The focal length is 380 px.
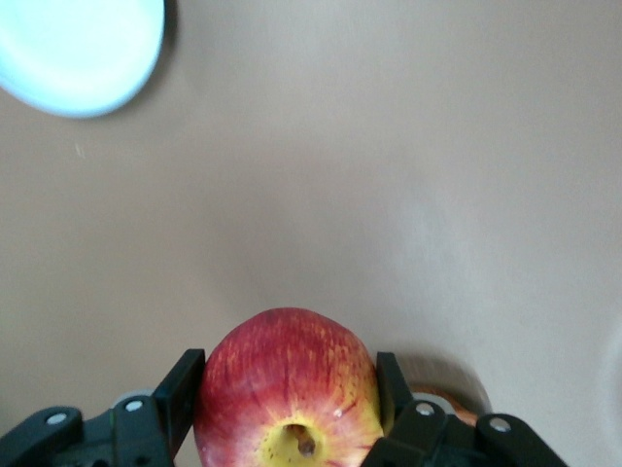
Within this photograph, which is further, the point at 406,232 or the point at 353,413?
the point at 406,232

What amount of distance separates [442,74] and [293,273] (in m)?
0.258

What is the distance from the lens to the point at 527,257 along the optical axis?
415mm

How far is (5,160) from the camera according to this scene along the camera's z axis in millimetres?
407

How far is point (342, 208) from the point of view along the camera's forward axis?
0.406 metres

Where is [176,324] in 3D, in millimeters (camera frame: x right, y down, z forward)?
(-177, 111, 482)

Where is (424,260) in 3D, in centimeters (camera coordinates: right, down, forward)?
(12.4, 2.5, 42.4)

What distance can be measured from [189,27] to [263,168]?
14.5 cm

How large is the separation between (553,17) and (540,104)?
0.071m

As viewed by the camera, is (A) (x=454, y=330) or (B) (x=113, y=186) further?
(A) (x=454, y=330)

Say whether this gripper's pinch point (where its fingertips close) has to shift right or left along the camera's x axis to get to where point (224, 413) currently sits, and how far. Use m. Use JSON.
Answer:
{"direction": "left", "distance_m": 0.018}

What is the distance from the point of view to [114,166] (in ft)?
1.319

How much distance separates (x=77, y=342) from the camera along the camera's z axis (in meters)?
0.504

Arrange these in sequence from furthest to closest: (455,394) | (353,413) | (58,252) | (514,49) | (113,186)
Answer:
(455,394) → (58,252) → (113,186) → (514,49) → (353,413)

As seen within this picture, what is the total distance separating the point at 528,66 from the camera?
34.1 cm

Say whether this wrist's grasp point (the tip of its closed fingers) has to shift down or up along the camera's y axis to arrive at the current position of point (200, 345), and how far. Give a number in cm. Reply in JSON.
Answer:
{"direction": "down", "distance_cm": 8.0}

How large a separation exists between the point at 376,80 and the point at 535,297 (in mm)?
305

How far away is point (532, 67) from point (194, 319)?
45.6 centimetres

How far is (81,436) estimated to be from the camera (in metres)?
0.102

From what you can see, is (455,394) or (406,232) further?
(455,394)

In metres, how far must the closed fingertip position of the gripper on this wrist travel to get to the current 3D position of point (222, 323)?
0.333

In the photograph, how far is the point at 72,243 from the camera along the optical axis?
1.455ft

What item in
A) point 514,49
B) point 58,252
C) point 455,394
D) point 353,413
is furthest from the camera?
point 455,394

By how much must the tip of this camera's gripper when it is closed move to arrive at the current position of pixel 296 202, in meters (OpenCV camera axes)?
(-0.008, -0.100, 0.242)

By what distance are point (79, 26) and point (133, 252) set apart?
234mm

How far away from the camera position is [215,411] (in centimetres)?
12.3

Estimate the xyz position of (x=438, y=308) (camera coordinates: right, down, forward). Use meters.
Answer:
(0.149, 0.085, 0.449)
